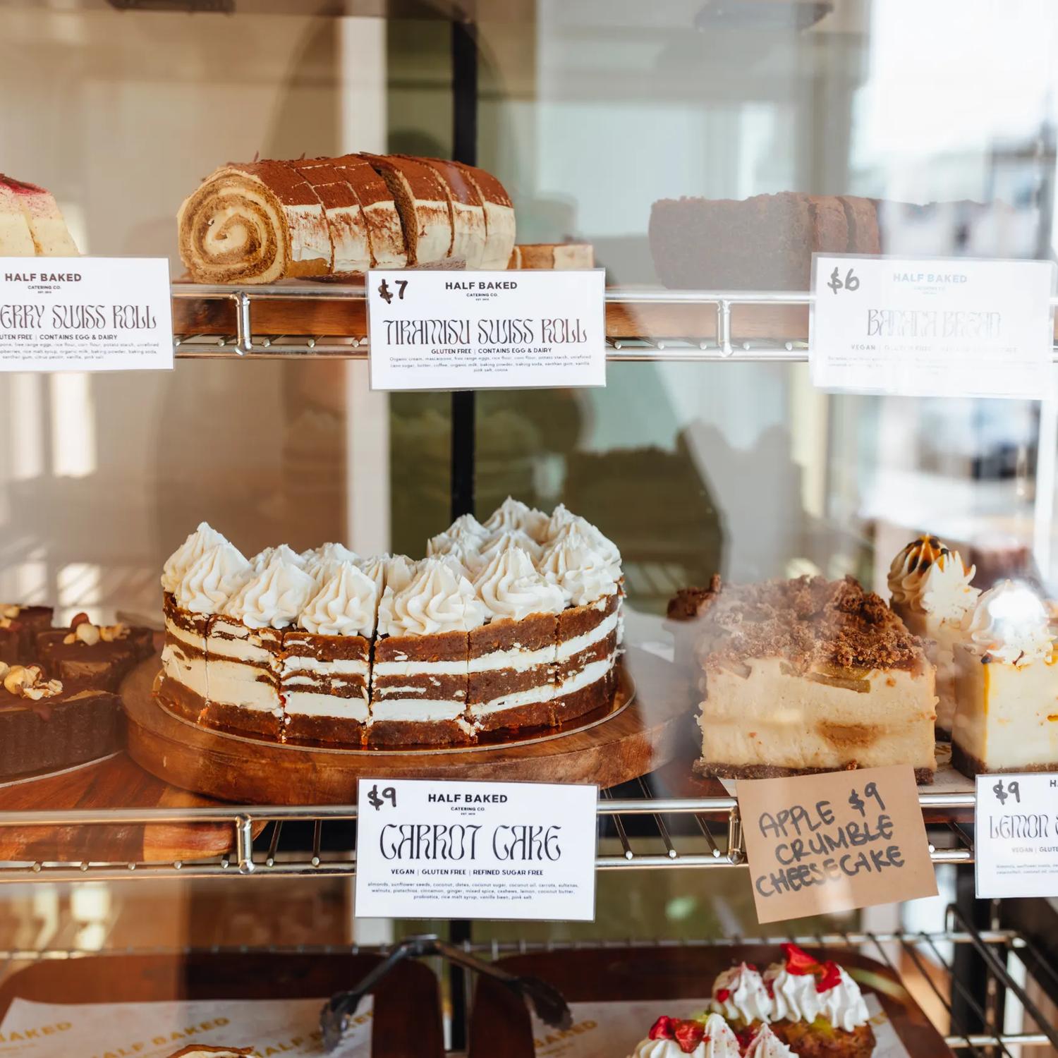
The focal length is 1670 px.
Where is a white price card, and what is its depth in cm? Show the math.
Position in the image: (475, 850)
Edges: (357, 846), (594, 853)
Size in pixels = √((594 − 357)² + (853 − 846)²) = 237 px
True size ≈ 11.5 cm
Distance = focal length × true size / size in pixels = 1670 × 11.5 / 237 = 81.0 cm
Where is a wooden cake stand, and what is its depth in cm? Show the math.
Position in the image: (342, 767)
Edges: (135, 759), (685, 733)
Size in pixels = √((685 − 135)² + (759 − 733)²) = 551 px
True size ≈ 27.2 cm
Distance = focal length × true size / size in pixels = 1670 × 27.2 / 551 = 82.4 cm
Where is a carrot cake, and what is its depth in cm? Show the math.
Position in the image: (396, 632)
Edges: (164, 651), (618, 616)
Size in pixels = √((618 − 164)² + (651 − 616)²) = 455 px
True size ≈ 22.9 cm
Distance = focal length × true size / size in pixels = 1670 × 22.9 / 455 = 84.1 cm
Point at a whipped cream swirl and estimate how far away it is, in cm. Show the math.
Position in the image: (432, 603)
Edges: (379, 613), (476, 594)
Size in pixels = √((476 − 379)² + (613 − 594)²) = 99 px
True size ≈ 4.9 cm
Distance = focal length × true size / size in pixels = 1670 × 4.9 / 99 = 82.7 cm
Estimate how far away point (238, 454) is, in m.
1.04
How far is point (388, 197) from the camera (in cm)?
81.8
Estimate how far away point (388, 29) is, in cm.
98.9
